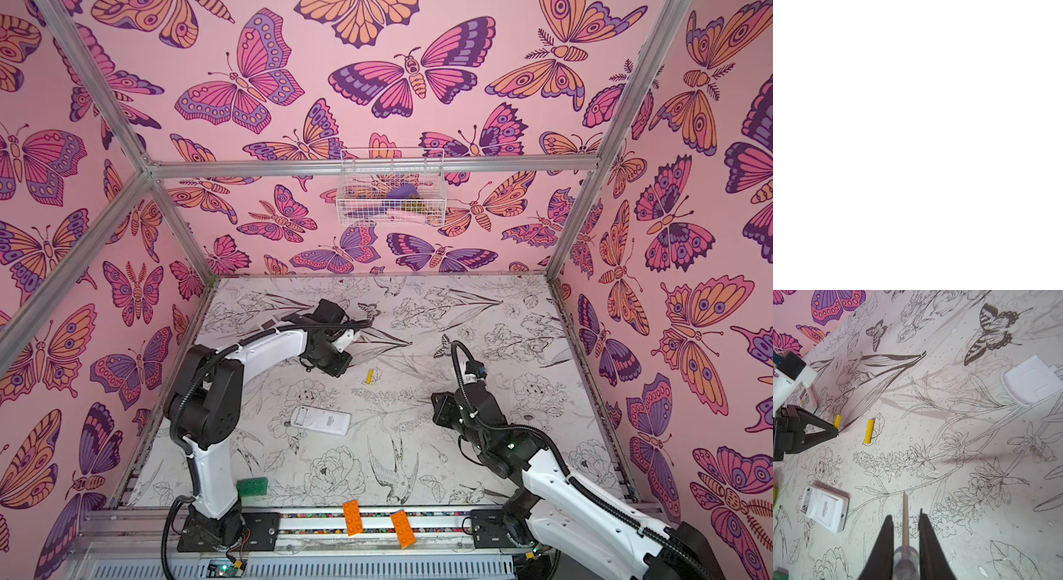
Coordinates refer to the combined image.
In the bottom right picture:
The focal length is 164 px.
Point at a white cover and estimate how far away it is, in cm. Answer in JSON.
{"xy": [1034, 384], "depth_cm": 17.4}
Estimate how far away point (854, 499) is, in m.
0.292
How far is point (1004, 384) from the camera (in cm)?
18.8
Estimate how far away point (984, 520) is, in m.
0.172
